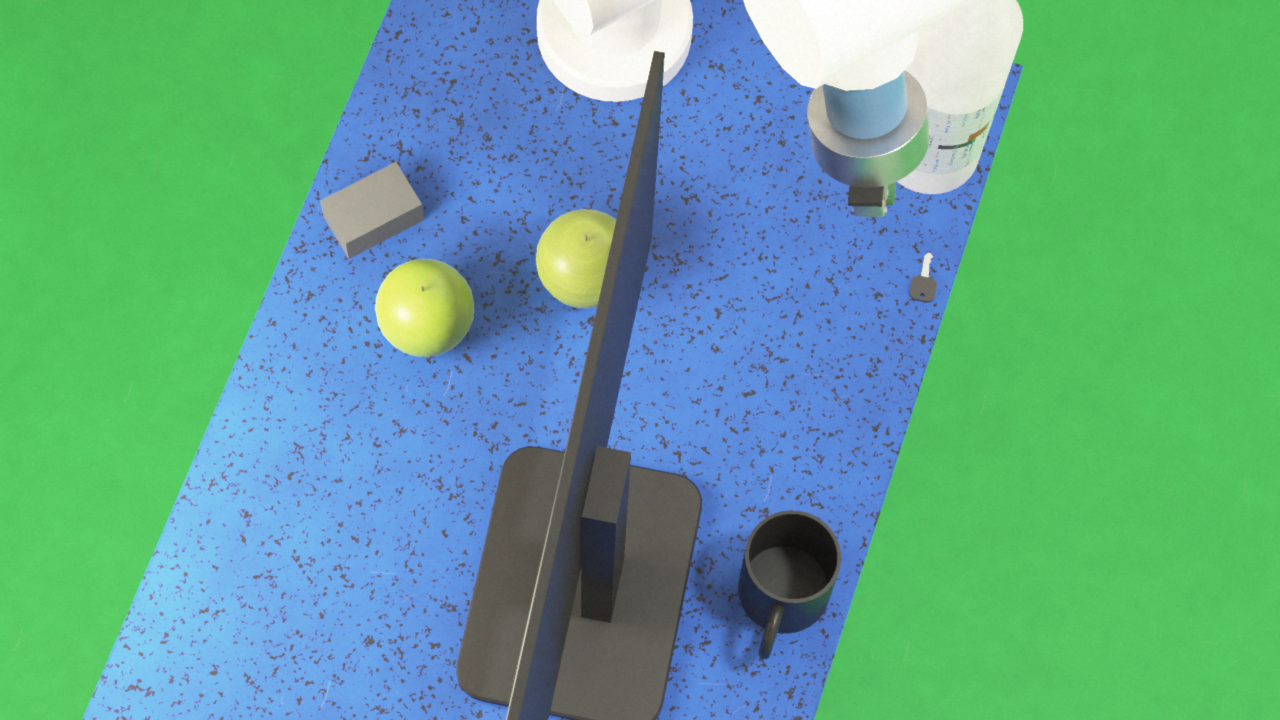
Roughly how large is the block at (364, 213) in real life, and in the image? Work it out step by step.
True span ≈ 7.7 cm
Opposite edges: (332, 231), (412, 189)
Span in pixels = √((412 − 332)² + (231 − 189)²) = 90 px
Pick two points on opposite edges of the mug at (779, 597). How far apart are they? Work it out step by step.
True span ≈ 12.0 cm
Opposite edges: (760, 656), (807, 513)
Span in pixels = √((807 − 760)² + (656 − 513)²) = 151 px
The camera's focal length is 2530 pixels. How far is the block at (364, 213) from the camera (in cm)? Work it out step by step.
Depth = focal length × true span / span in pixels = 2530 × 7.7 / 90 = 216.5 cm
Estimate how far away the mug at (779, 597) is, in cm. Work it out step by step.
Depth = focal length × true span / span in pixels = 2530 × 12.0 / 151 = 201.1 cm
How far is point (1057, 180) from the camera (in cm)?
293.0
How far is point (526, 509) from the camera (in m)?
2.092
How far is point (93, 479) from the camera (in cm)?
277.0
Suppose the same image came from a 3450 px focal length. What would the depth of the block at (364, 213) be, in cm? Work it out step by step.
Depth = focal length × true span / span in pixels = 3450 × 7.7 / 90 = 295.2 cm
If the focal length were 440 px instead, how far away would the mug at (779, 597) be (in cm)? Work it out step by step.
Depth = focal length × true span / span in pixels = 440 × 12.0 / 151 = 35.0 cm
